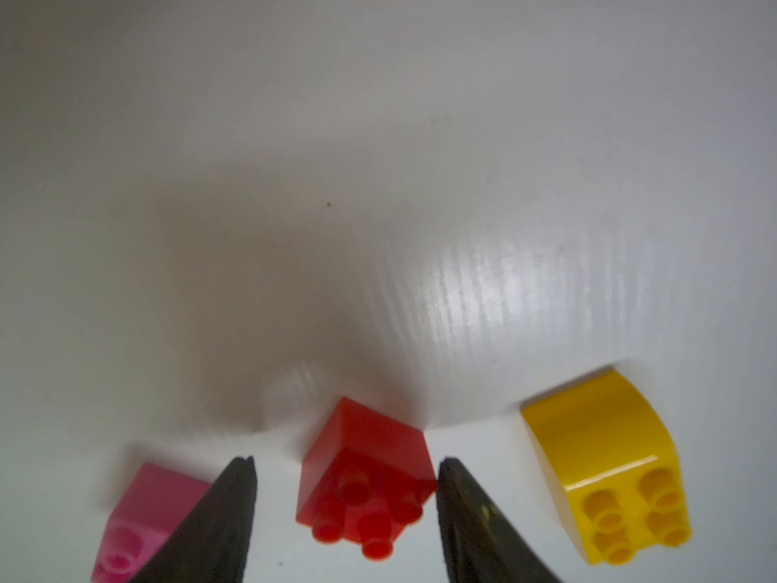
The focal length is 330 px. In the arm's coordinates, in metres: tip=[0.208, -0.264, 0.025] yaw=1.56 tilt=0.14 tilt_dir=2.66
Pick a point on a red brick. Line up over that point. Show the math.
Red brick: at (365, 480)
Going straight down, the gripper lands at: (346, 474)
Gap right in the picture: about 0.004 m
Gap up in the picture: about 0.009 m
Picture right, in the arm's axes = (cos(yaw), sin(yaw)) = (cos(1.56), sin(1.56)) = (0.011, 1.000)
Picture up, in the arm's axes = (-sin(yaw), cos(yaw)) = (-1.000, 0.011)
Move = gap right * picture right + gap up * picture up = 0.004 * (0.011, 1.000) + 0.009 * (-1.000, 0.011) = (-0.009, 0.004) m
Target = tip + move = (0.208, -0.264) + (-0.009, 0.004) = (0.199, -0.260) m
Length of the move = sqrt((-0.009)^2 + 0.004^2) = 0.010 m
Lined up before the move (within 0.02 m)? 0.010 < 0.02, so yes
